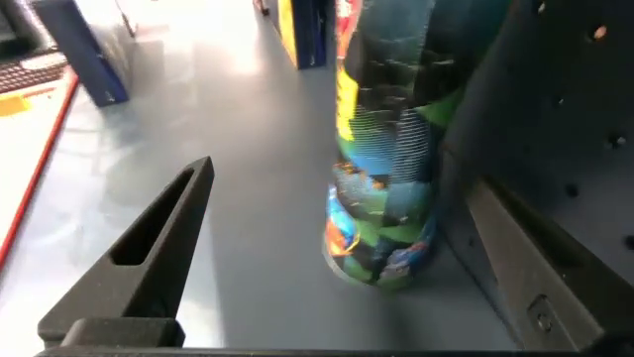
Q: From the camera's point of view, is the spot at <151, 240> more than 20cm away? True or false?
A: false
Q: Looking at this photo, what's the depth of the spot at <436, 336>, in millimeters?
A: 194
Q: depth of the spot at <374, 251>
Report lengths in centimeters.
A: 16.2
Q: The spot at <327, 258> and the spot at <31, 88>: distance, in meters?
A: 0.745
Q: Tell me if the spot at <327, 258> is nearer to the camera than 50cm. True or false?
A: true
